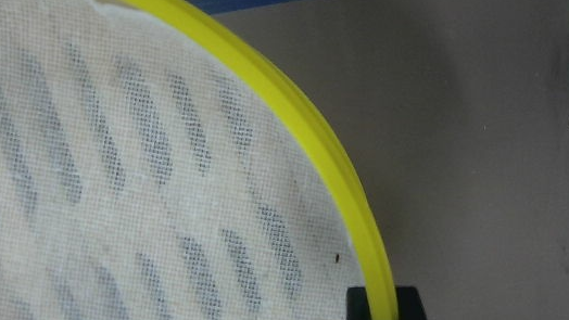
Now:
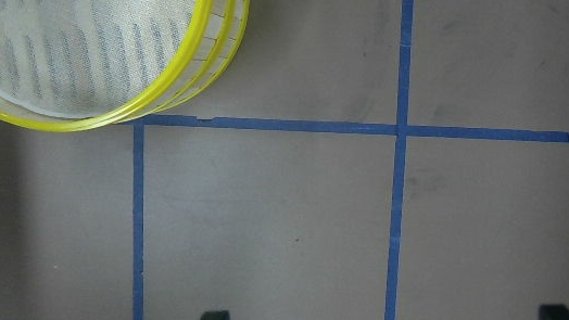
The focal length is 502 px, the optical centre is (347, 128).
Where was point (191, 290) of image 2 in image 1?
out of view
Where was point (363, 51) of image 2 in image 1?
[563, 267]
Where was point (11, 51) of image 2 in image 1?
out of view
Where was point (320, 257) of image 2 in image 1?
out of view
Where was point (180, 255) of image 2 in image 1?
out of view
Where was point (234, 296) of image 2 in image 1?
out of view
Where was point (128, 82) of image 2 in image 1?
out of view
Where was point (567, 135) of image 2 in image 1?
out of view
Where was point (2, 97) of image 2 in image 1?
out of view
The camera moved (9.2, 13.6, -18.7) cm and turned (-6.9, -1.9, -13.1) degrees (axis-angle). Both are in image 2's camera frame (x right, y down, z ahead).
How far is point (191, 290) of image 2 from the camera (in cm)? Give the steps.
In image 1: out of view, so can't triangulate
Depth ≈ 48.4 cm
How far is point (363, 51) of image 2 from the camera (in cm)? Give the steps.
In image 1: (563, 267)
Lens distortion: small
Corrected for the turn = (563, 267) rotated by (6.9, 1.9, 13.1) degrees = (546, 252)
Disparity in y = 252 − 51 = 201 px
Pixels from centre = 252 − 128 = 124 px
Depth = (focal length × move down − pixels from centre × move ahead) / disparity = (502 × 13.6 − 124 × (-18.7)) / 201 = (6827.2 − (-2318.8)) / 201 = 9146 / 201 = 45.5 cm
